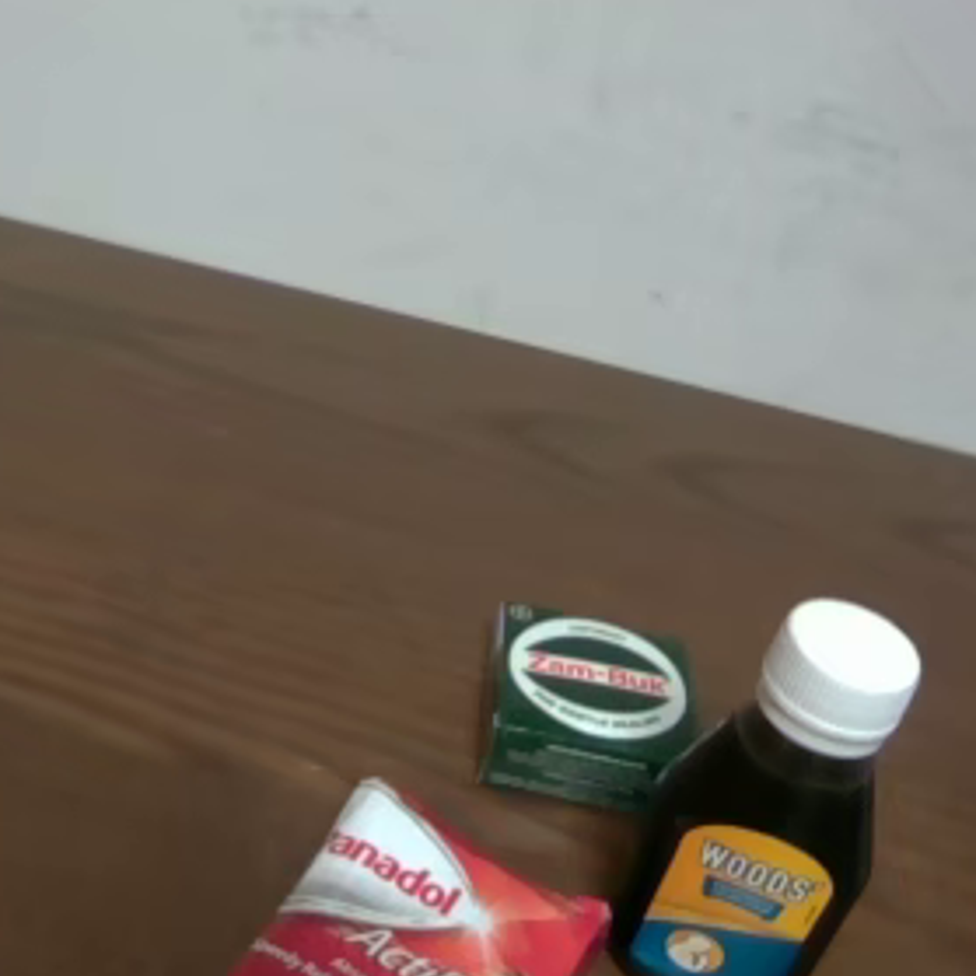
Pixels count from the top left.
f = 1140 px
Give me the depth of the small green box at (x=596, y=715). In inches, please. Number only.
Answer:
13.2
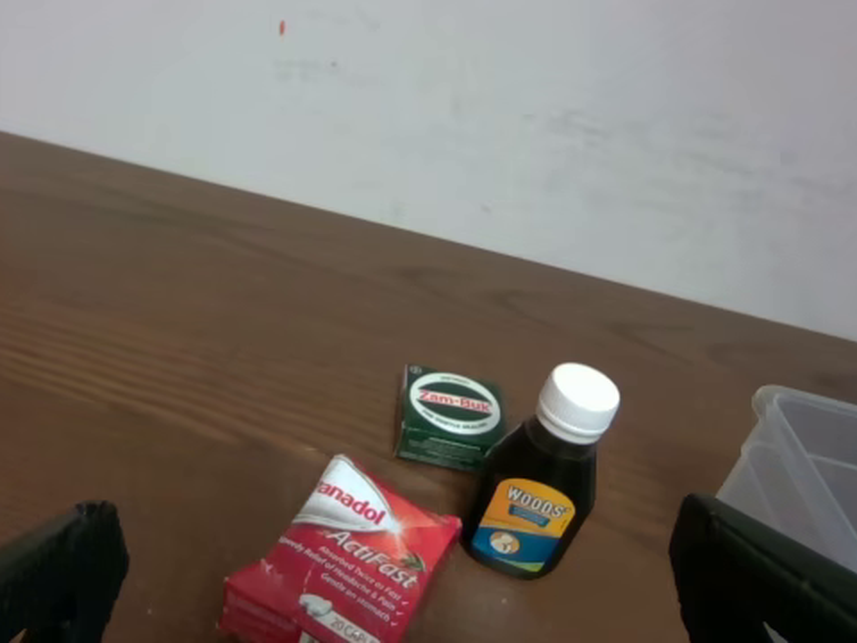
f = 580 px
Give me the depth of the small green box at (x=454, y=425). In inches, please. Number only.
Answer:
13.1
